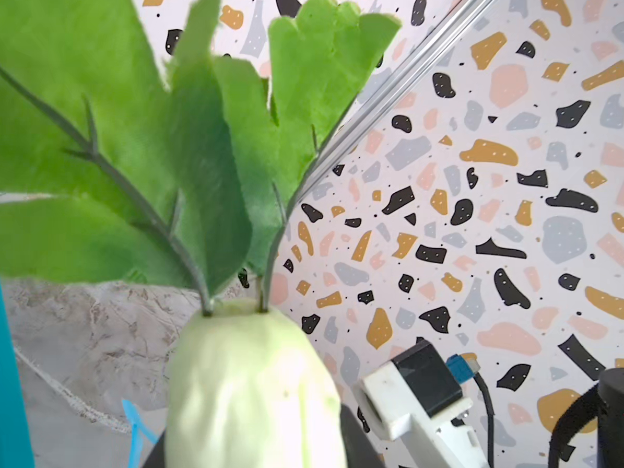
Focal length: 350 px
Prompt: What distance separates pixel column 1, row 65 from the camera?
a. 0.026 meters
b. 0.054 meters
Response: b

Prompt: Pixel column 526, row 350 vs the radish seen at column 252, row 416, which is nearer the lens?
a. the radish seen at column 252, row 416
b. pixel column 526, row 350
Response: a

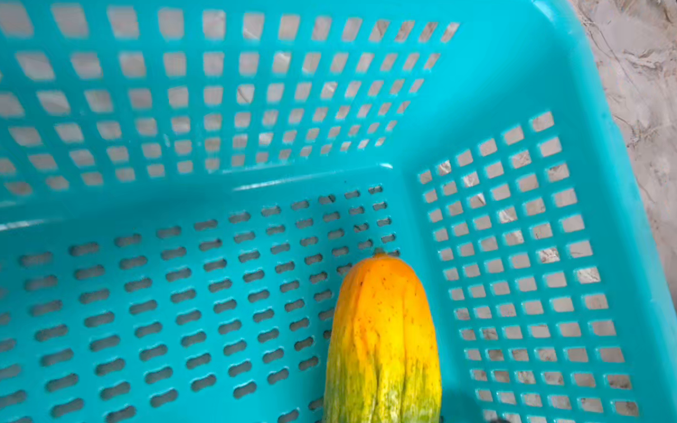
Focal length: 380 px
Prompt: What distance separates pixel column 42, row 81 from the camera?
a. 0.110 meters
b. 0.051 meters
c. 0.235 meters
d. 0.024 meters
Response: a

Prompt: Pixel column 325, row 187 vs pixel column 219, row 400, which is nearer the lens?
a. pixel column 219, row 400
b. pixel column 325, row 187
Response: a

